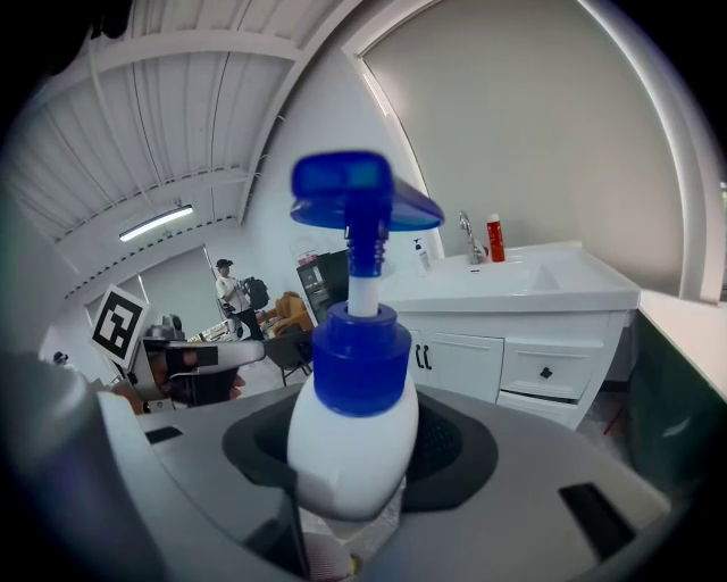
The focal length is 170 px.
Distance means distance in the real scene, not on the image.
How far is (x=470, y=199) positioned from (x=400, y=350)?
1131 mm

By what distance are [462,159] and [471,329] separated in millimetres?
938

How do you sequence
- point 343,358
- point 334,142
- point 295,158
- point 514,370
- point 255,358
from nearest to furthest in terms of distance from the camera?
point 343,358 < point 255,358 < point 514,370 < point 334,142 < point 295,158

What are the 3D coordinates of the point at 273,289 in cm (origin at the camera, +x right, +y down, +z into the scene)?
(-184.3, -10.8, 329.0)

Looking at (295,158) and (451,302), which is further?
(295,158)

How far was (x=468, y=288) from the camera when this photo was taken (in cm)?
53.2

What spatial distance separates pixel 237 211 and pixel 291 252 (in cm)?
263.7

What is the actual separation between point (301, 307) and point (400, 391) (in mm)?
2438

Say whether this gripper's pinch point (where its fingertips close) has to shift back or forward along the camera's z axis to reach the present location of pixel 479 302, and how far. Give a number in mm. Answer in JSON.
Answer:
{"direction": "forward", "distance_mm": 348}

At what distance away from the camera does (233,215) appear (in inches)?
117.21

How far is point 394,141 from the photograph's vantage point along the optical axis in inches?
33.47

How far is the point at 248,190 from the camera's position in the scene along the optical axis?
2.211 meters

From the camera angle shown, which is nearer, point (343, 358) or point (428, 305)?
point (343, 358)

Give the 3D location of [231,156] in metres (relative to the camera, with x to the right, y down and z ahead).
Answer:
(-1.758, -1.845, 1.578)

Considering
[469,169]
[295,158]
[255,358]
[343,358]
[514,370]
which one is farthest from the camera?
[295,158]

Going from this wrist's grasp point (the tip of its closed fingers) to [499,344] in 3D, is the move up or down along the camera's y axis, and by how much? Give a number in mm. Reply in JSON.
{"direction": "down", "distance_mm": 109}

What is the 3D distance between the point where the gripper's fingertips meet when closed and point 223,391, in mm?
175

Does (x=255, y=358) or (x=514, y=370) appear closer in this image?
(x=255, y=358)

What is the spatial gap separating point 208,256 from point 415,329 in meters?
4.156

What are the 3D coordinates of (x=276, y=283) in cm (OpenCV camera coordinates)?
(-162.8, -20.6, 303.4)

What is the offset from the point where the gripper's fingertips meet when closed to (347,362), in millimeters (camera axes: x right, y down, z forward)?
(1, -29, -47)

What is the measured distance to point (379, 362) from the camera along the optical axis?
0.060 m

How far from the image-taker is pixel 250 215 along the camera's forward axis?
2.764 metres

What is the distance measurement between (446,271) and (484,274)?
0.720 ft

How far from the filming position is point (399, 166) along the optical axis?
2.991 feet

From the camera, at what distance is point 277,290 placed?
3.116 m

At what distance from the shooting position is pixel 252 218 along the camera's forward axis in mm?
2734
